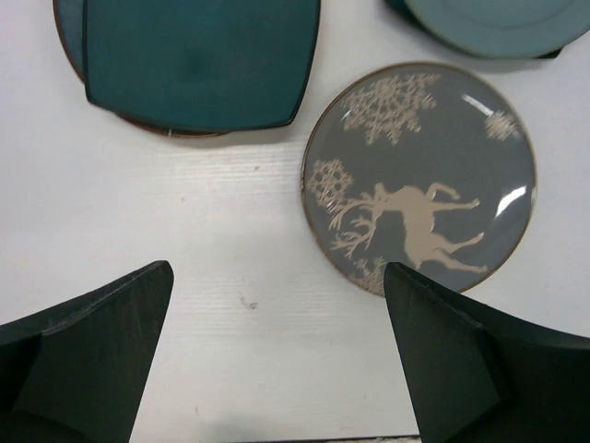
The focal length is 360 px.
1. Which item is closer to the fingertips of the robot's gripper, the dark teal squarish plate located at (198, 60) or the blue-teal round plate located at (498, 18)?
dark teal squarish plate
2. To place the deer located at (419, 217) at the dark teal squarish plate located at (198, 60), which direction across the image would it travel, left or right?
left
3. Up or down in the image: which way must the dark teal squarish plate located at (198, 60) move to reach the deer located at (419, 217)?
down
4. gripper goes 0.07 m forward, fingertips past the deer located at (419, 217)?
no
